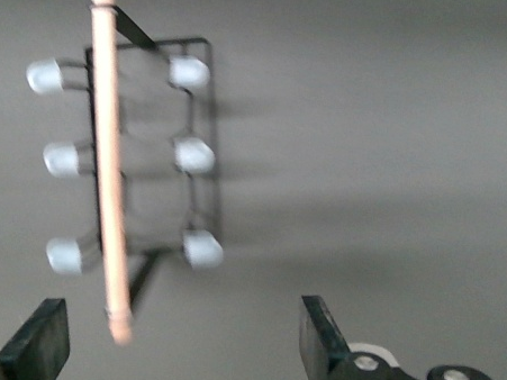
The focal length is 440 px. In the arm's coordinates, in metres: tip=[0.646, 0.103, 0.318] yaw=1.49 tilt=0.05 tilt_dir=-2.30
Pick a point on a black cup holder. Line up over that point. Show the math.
Black cup holder: at (144, 160)
Going straight down, the gripper lands at: (216, 205)
Gap right in the image ≈ -0.077 m
Gap up in the image ≈ 0.051 m
Image right, in the arm's axes = (cos(yaw), sin(yaw)) = (cos(1.49), sin(1.49)) = (0.081, 0.997)
Image up, in the arm's axes = (-sin(yaw), cos(yaw)) = (-0.997, 0.081)
Move = gap right × image right + gap up × image up = -0.077 × (0.081, 0.997) + 0.051 × (-0.997, 0.081) = (-0.057, -0.073) m
Target = tip + move = (0.646, 0.103) + (-0.057, -0.073) = (0.589, 0.030) m
Distance to move = √((-0.057)² + (-0.073)²) = 0.093 m
Lined up already (within 0.02 m)? 0.093 ≥ 0.02, so no
